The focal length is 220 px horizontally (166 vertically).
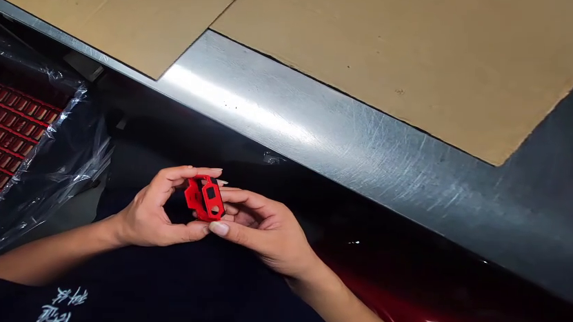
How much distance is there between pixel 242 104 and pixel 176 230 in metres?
0.207

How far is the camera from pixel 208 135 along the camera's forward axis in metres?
0.796

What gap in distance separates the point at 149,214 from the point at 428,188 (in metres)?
0.345

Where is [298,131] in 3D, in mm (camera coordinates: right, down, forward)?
(14, -49, 314)

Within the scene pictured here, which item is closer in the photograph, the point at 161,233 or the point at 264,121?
the point at 161,233

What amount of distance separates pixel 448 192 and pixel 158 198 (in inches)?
14.06

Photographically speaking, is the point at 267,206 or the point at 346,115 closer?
the point at 267,206

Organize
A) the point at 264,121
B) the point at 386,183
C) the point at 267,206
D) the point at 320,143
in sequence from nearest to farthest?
the point at 267,206, the point at 264,121, the point at 320,143, the point at 386,183

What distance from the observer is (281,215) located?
25.6cm

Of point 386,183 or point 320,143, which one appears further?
point 386,183

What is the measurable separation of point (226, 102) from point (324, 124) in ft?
0.412

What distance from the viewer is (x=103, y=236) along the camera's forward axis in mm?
196

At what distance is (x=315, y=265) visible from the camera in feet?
0.862

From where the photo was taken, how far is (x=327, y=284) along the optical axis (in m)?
0.273

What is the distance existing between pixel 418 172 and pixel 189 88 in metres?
0.315

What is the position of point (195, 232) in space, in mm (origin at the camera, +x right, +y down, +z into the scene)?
(-80, 94, 211)

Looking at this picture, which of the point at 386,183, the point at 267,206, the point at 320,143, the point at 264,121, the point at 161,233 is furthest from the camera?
the point at 386,183

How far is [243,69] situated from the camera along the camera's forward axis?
0.900 feet

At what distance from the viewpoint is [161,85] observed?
0.754 ft

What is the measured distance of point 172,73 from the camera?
0.768ft

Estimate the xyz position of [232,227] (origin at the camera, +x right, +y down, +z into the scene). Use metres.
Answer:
(-0.046, 0.083, 0.217)

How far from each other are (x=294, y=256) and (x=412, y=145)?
0.241 m

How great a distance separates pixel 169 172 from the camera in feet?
0.661
